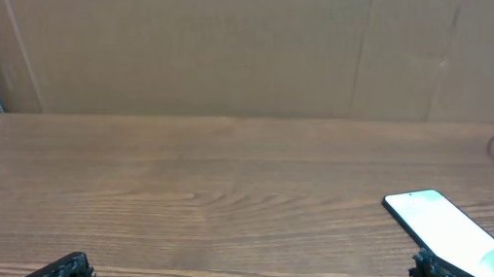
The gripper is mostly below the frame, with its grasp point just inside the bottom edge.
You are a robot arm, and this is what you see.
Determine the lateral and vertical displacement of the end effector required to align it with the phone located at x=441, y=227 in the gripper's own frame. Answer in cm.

It's 21.2cm to the right and 14.2cm down.

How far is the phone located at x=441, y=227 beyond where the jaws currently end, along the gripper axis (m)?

0.199m forward.

